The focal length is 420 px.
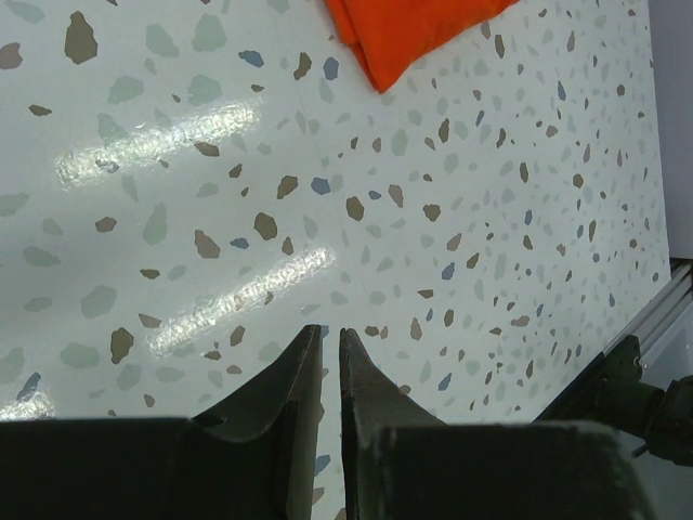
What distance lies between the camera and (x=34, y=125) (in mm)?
208

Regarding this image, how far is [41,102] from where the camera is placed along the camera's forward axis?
8.20 inches

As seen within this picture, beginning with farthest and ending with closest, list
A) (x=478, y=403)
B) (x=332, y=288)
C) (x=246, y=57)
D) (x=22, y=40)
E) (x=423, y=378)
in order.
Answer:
(x=478, y=403) > (x=423, y=378) > (x=332, y=288) > (x=246, y=57) > (x=22, y=40)

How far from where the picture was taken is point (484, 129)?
381 mm

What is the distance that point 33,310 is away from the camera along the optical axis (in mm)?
215

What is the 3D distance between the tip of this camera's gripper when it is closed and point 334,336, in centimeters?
17.1

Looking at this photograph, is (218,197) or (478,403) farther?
(478,403)

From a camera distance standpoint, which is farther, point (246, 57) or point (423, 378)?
point (423, 378)

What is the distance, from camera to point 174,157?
0.24 meters

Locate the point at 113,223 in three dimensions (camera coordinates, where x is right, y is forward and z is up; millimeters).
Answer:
(-133, 231, 22)

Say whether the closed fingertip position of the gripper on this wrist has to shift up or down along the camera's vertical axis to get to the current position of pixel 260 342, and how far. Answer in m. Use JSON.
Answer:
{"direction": "down", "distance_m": 0.029}

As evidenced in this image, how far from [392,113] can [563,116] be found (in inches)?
9.10

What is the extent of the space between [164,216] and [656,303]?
0.67 meters

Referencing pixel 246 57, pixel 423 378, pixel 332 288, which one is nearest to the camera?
pixel 246 57

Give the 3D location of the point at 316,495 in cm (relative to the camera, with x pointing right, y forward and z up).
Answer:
(-2.8, 32.3, -17.9)

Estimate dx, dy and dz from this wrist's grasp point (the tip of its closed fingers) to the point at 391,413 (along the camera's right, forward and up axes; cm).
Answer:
(1.5, -7.2, -0.3)

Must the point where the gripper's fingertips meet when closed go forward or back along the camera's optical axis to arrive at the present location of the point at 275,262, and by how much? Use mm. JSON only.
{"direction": "forward", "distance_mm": 137}

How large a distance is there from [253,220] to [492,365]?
28.3 centimetres

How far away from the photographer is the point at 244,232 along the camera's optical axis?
271mm

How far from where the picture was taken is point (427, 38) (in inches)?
12.46

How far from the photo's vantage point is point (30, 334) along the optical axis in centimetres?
21.6

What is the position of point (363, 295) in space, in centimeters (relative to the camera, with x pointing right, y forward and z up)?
(0.8, 32.7, -2.4)

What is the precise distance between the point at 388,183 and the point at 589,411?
402 mm

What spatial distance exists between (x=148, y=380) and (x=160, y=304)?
0.05m

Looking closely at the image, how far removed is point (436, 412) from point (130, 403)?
230 millimetres

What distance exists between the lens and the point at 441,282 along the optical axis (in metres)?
0.37

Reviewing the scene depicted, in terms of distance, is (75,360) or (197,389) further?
(197,389)
